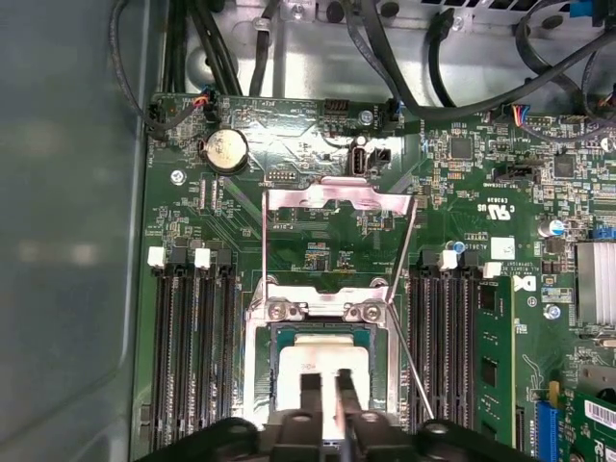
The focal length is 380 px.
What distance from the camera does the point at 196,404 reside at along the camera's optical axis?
0.181 metres

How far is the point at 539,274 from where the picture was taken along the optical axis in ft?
0.658

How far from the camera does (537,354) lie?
0.646ft

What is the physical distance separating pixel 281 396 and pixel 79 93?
14.9cm

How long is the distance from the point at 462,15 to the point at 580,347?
0.196 meters

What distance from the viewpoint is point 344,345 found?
18.3cm

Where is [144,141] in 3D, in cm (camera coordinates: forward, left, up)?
(19.0, 8.0, 4.7)

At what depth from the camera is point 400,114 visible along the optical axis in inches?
7.96

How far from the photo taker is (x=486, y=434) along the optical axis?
0.178m

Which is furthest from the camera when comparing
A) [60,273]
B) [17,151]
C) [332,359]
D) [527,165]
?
[527,165]

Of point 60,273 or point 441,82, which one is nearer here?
point 60,273

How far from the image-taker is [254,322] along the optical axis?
0.186 metres

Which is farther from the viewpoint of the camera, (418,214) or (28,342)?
(418,214)

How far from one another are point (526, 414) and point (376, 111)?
17.5 centimetres

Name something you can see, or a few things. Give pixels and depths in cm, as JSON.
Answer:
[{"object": "thin rod", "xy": [410, 360], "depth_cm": 18.9}, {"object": "cpu cover", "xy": [336, 196], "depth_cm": 14.8}]

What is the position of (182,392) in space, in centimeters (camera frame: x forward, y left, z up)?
(18.1, 5.9, -7.5)

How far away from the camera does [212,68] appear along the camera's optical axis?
20.7cm

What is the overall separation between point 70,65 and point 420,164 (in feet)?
0.519
